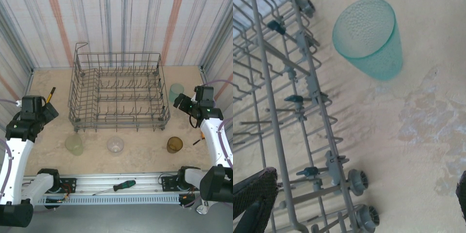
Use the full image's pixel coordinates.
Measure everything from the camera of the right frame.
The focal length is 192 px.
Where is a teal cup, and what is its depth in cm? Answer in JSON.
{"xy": [369, 43], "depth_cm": 28.6}
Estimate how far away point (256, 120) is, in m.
0.382
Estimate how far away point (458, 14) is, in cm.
27.8
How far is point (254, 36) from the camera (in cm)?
44.3
